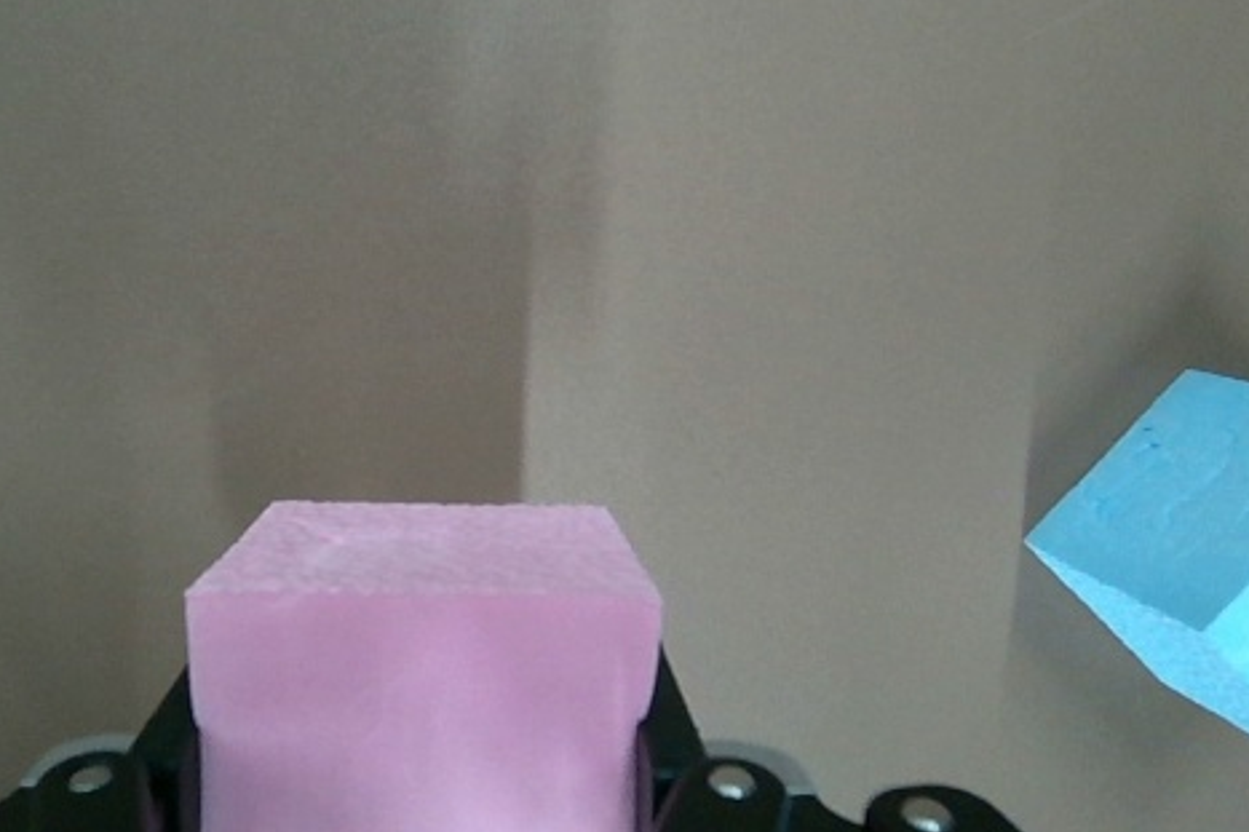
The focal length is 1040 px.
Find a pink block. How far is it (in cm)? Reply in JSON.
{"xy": [421, 678], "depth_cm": 12.9}
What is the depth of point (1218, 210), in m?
0.258
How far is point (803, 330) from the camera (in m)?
0.250
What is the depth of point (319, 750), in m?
0.129
